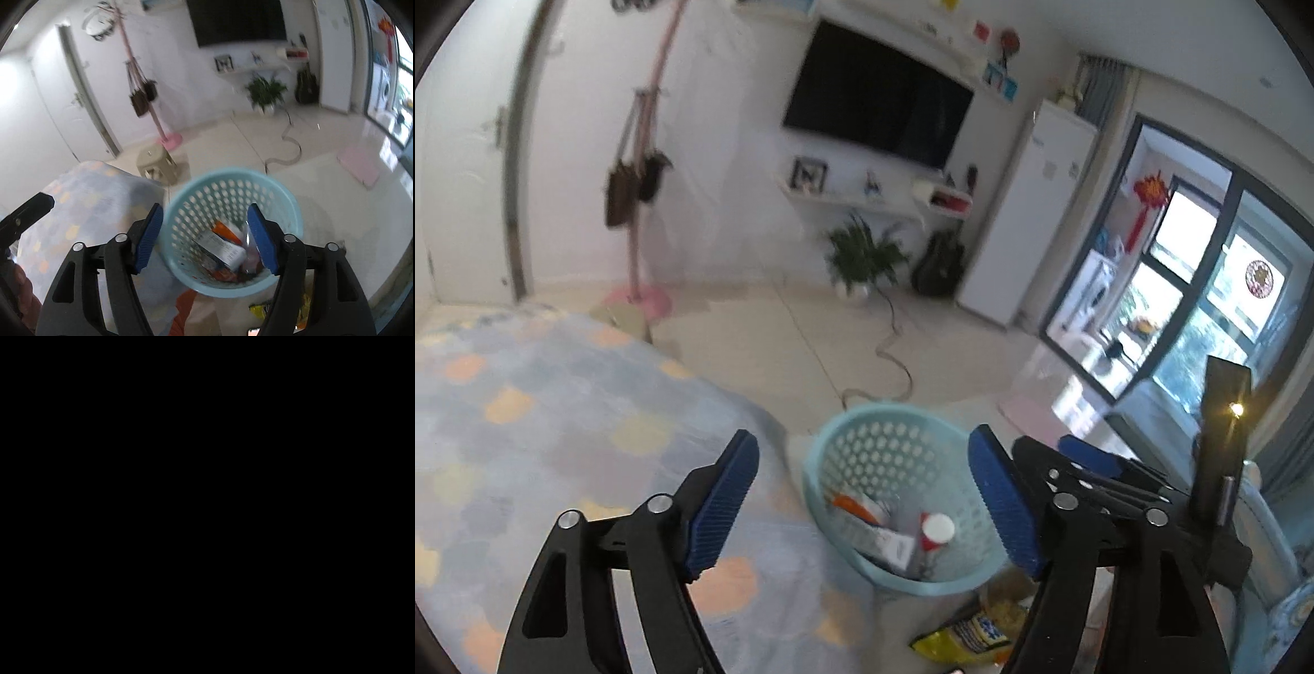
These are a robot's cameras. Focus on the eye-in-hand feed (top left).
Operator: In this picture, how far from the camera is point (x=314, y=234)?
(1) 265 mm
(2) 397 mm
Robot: (2)
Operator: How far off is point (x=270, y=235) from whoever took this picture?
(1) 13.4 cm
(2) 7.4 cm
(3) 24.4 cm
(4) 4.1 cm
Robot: (2)
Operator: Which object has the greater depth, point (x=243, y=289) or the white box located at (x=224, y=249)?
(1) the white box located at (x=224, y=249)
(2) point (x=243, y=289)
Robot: (1)
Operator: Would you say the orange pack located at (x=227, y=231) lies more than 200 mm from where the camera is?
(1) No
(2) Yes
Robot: (2)
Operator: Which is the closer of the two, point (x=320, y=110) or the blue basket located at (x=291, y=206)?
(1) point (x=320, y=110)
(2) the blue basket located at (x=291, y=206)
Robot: (2)
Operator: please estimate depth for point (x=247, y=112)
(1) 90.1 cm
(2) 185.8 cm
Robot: (2)
